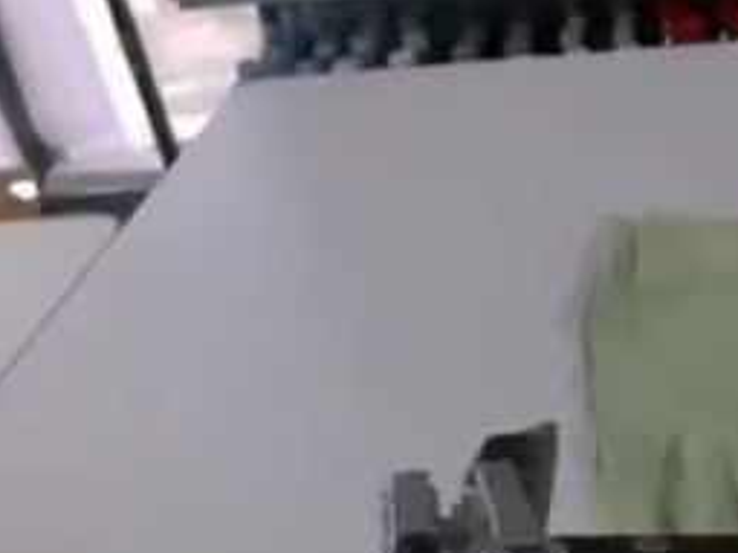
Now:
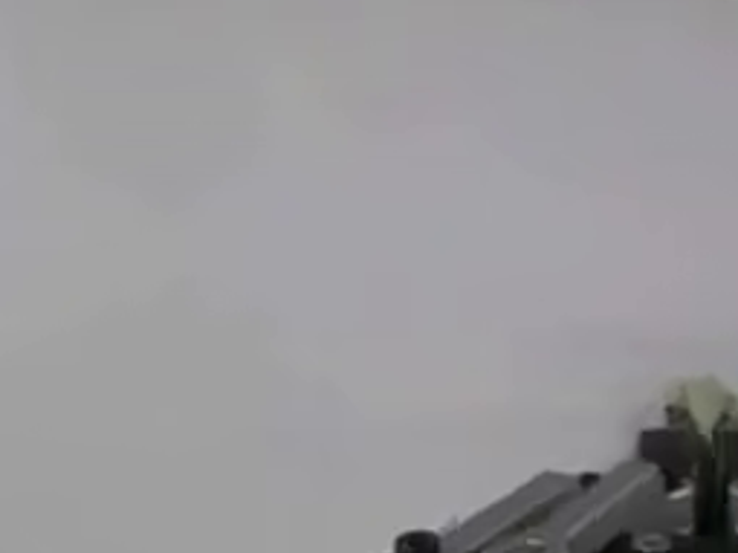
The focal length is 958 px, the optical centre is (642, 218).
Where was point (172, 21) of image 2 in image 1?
[405, 96]
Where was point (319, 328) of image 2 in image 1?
[480, 212]
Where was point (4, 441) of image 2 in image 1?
[356, 255]
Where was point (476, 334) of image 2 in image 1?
[550, 209]
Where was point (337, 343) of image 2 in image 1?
[487, 216]
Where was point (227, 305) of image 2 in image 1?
[439, 207]
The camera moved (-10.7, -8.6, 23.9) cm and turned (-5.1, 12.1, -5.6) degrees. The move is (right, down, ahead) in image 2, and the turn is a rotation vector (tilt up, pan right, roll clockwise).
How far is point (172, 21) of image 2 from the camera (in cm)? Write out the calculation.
In image 1: (405, 96)
Lens distortion: small
With the camera's turn undone = (405, 96) rotated by (5.1, -12.1, 5.6) degrees = (188, -41)
Parallax in y = -41 - 21 = -62 px
Pixels from centre = -41 - 218 = -259 px
Depth = (focal length × move down - pixels from centre × move ahead) / parallax = (958 × (-8.6) - (-259) × 23.9) / (-62) = (-8238.8 - (-6190.1)) / (-62) = -2048.7 / (-62) = 33.0 cm
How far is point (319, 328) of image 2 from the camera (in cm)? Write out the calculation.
In image 1: (480, 212)
Lens distortion: small
With the camera's turn undone = (480, 212) rotated by (5.1, -12.1, 5.6) degrees = (265, 96)
Parallax in y = 96 - 328 = -232 px
Pixels from centre = 96 - 218 = -122 px
Depth = (focal length × move down - pixels from centre × move ahead) / parallax = (958 × (-8.6) - (-122) × 23.9) / (-232) = (-8238.8 - (-2915.8)) / (-232) = -5323 / (-232) = 22.9 cm
